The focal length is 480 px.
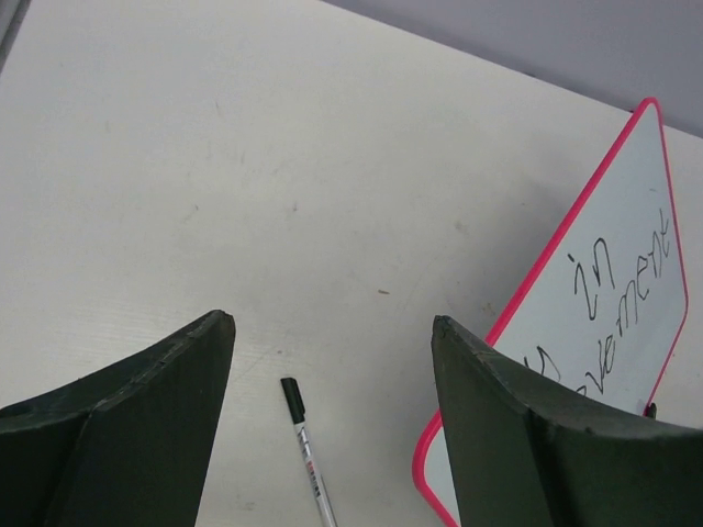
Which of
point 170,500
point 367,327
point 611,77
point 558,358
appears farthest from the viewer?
point 611,77

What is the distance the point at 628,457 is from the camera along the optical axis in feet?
0.15

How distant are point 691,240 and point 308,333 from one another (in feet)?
1.89

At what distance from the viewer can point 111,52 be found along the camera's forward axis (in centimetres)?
47.4

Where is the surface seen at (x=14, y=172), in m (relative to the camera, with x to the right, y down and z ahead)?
(-0.296, -0.080, 0.411)

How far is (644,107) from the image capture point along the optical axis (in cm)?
43.0

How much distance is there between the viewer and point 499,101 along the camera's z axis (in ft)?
2.07

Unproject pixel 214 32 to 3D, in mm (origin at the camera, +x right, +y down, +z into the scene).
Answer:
(-150, -254, 520)

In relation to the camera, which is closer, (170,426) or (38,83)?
(170,426)

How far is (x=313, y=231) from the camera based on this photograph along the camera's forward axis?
0.49m

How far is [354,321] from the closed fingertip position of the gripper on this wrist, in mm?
325

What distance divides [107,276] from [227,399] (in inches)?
5.92

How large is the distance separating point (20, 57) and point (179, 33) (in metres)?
0.15

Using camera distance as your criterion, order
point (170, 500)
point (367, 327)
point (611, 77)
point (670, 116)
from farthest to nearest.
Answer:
point (670, 116) → point (611, 77) → point (367, 327) → point (170, 500)

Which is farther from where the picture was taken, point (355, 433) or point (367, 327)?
point (367, 327)

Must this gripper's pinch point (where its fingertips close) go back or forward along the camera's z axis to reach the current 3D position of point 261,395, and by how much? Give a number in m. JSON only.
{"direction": "forward", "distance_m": 0.272}

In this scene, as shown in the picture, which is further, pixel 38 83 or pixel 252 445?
pixel 38 83

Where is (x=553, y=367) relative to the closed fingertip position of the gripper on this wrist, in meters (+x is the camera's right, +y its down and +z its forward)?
(0.162, 0.061, 0.215)

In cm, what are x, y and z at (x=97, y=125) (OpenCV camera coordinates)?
(-24.1, -13.1, 44.6)

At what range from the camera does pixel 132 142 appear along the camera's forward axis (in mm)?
453

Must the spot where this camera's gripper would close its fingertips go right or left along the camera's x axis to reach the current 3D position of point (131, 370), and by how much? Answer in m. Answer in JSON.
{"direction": "left", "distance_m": 0.037}

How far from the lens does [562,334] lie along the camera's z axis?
0.37 meters

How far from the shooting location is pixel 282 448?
41.3 centimetres

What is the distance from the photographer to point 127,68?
474 millimetres

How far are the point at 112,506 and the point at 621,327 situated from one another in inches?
18.69

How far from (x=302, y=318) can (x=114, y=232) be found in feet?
0.61

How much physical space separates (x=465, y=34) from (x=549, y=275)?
0.41 m
